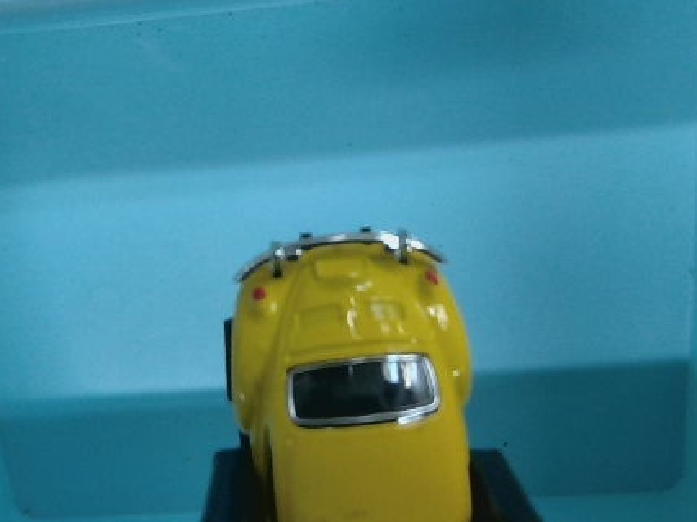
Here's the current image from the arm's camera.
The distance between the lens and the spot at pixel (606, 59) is 28 cm.
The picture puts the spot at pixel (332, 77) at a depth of 28 cm.
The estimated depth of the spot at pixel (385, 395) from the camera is 14 cm.
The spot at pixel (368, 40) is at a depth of 27 cm.
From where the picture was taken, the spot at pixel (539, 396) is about 33 cm away.
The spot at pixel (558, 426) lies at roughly 33 cm from the camera.
